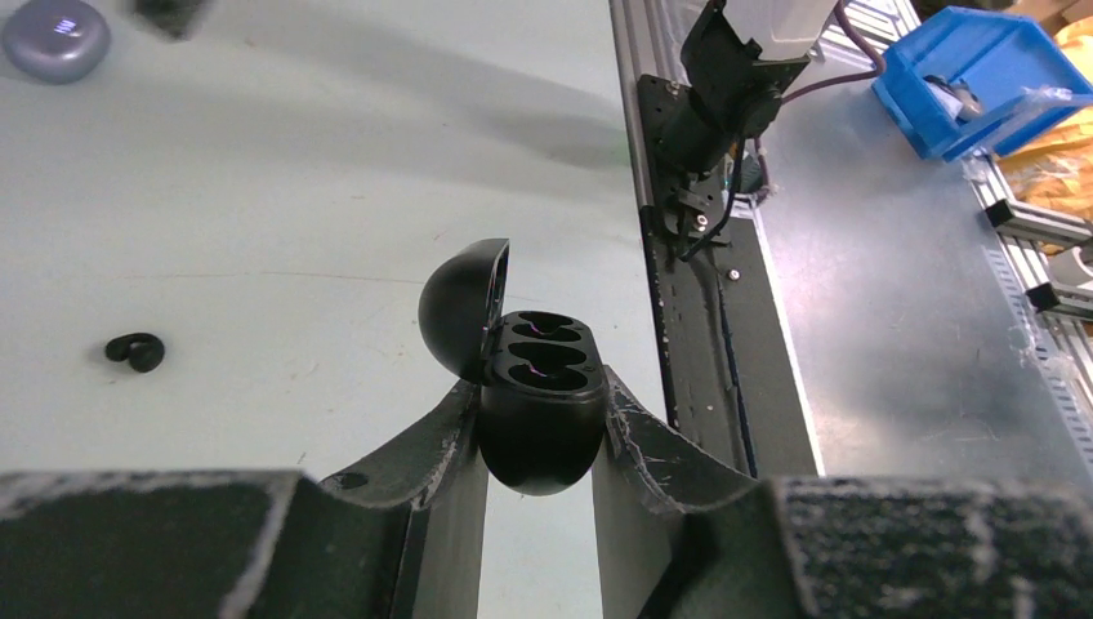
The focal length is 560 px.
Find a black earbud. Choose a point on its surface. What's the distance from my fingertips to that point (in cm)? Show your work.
Where the fingertips would meet: pixel (544, 381), depth ≈ 14.9 cm
Black earbud: pixel (138, 347), depth ≈ 30.1 cm
Forward = object depth − fingertip depth = 30.1 − 14.9 = 15.2 cm
Right of the fingertips ≈ -22.4 cm
Down from the fingertips ≈ 0.1 cm
Straight-line distance = √(forward² + right² + down²) = √(15.2² + (-22.4)² + 0.1²) = 27.1 cm
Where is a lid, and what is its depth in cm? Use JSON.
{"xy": [460, 302], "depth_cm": 10.4}
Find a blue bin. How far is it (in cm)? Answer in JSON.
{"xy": [989, 50], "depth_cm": 76.6}
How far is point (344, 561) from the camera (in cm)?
3.0
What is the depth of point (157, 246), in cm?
33.8
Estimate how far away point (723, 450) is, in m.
0.41
